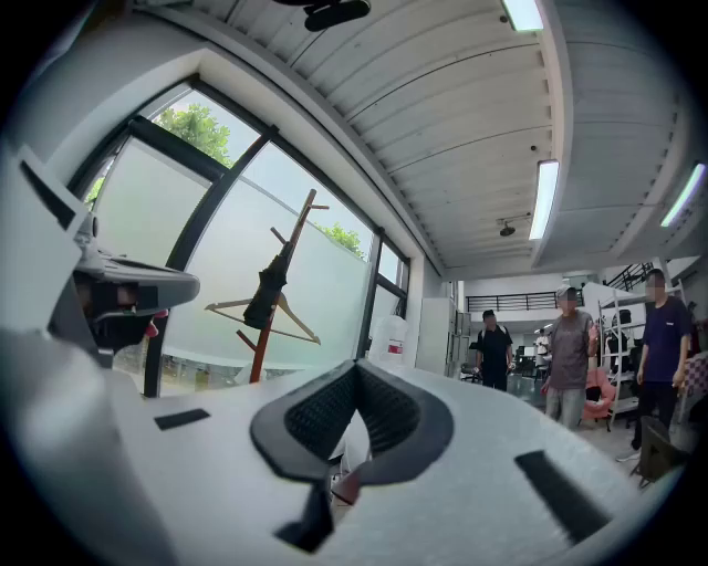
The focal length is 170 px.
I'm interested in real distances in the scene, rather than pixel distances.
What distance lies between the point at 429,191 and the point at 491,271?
2120 mm

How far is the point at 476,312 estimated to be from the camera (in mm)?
4182

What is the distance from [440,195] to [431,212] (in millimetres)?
326

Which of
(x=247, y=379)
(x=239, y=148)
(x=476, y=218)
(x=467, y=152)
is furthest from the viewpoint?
(x=476, y=218)

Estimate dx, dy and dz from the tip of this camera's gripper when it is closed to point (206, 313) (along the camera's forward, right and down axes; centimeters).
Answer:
(68.6, -89.2, 15.8)

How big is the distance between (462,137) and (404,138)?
557 mm

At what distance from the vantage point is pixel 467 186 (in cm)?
156.7

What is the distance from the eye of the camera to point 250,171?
1060 mm

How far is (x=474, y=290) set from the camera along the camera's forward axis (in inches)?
172.65

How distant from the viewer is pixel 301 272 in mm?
1357

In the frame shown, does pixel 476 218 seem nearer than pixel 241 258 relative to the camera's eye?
No

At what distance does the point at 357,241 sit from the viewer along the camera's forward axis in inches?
78.09

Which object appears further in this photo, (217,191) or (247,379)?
(217,191)

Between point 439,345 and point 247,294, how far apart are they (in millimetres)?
2283

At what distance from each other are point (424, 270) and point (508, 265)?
5.725ft

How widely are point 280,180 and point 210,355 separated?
1434mm

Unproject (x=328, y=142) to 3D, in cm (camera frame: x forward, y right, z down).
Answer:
(121.2, -24.6, -119.7)

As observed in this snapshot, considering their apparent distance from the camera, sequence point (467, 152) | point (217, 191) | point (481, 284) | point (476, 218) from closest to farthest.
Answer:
1. point (217, 191)
2. point (467, 152)
3. point (476, 218)
4. point (481, 284)

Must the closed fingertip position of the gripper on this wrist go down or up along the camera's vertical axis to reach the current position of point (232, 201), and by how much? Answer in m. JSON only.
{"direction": "up", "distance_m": 0.594}

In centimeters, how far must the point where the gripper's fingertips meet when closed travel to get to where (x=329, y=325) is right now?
149.6

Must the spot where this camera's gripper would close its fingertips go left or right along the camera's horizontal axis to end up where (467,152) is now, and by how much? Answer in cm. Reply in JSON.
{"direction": "right", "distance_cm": 109.3}

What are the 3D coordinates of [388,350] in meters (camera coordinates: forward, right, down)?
(1.178, 0.245, 0.544)

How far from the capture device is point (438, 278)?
326.4cm

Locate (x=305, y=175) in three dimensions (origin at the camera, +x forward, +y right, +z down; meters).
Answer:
(1.463, -0.497, -1.024)

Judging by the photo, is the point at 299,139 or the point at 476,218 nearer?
the point at 299,139

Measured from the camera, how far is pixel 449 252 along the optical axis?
113.04 inches

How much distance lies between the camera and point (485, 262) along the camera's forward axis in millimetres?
2808
